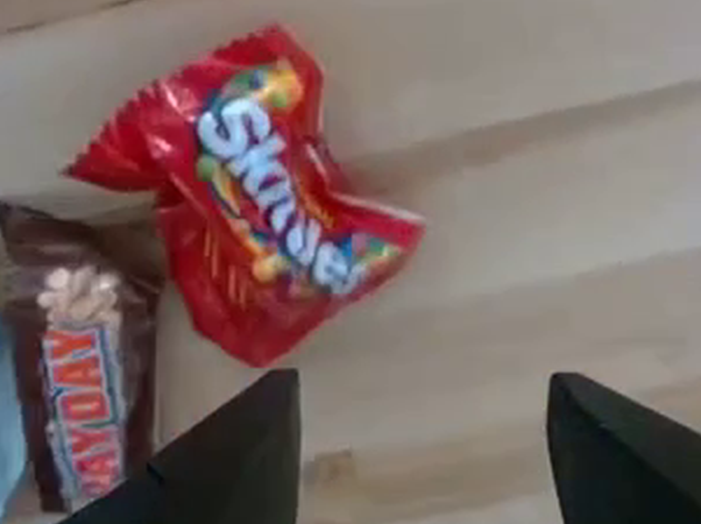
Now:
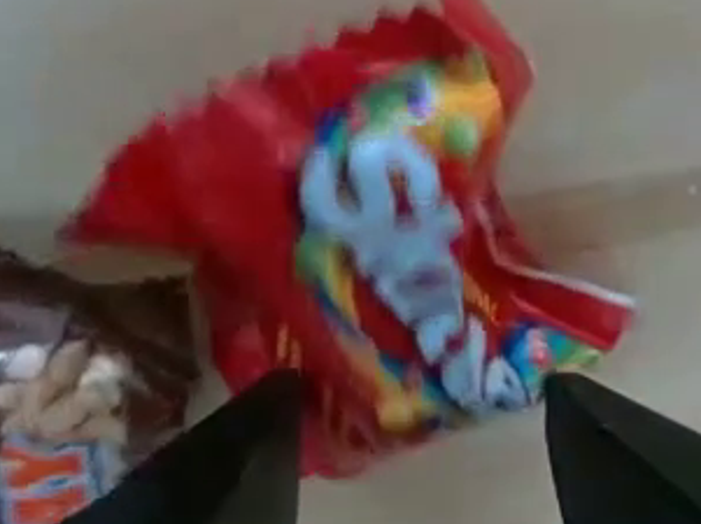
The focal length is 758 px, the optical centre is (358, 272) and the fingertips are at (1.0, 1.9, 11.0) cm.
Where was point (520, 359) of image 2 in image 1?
[347, 249]
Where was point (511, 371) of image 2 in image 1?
[338, 252]
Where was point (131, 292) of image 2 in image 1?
[119, 232]
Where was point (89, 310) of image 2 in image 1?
[94, 246]
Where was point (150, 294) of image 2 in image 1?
[130, 234]
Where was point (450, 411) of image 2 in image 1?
[298, 269]
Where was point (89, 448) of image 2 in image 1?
[99, 329]
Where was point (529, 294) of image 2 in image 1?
[351, 211]
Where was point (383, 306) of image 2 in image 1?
[248, 196]
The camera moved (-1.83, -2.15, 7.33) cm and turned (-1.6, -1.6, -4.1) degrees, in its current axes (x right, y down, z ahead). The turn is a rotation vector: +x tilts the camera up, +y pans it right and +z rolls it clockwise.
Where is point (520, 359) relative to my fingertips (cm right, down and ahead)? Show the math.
In image 1: (347, 249)
Lens distortion: small
With the camera's turn undone = (347, 249) rotated by (1.6, 1.6, 4.1) degrees = (371, 228)
Parallax in x = 371 - 520 = -149 px
Pixels from centre = 371 - 358 = 13 px
Depth = (focal length · move right - pixels from centre · move ahead) / parallax = (758 · (-1.83) - 13 · 7.33) / (-149) = (-1387.14 - 95.29) / (-149) = -1482.43 / (-149) = 9.9 cm
Right of the camera = (x - centre x) · depth / focal length = (520 - 358) · 9.9 / 758 = 2.1 cm
Down from the camera = (y - centre y) · depth / focal length = (359 - 272) · 9.9 / 758 = 1.1 cm
From the fingertips = (right, down, depth) - fingertips = (2.1, 1.1, 9.9) - (1.0, 1.9, 11.0) = (1.1, -0.8, -1.1) cm
Between the fingers? maybe
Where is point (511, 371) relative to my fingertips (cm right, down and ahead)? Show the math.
In image 1: (338, 252)
Lens distortion: small
With the camera's turn undone = (338, 252) rotated by (1.6, 1.6, 4.1) degrees = (361, 230)
Parallax in x = 361 - 511 = -150 px
Pixels from centre = 361 - 358 = 3 px
Depth = (focal length · move right - pixels from centre · move ahead) / parallax = (758 · (-1.83) - 3 · 7.33) / (-150) = (-1387.14 - 21.99) / (-150) = -1409.13 / (-150) = 9.4 cm
Right of the camera = (x - centre x) · depth / focal length = (511 - 358) · 9.4 / 758 = 1.9 cm
Down from the camera = (y - centre y) · depth / focal length = (371 - 272) · 9.4 / 758 = 1.2 cm
From the fingertips = (right, down, depth) - fingertips = (1.9, 1.2, 9.4) - (1.0, 1.9, 11.0) = (0.9, -0.7, -1.6) cm
Between the fingers? maybe
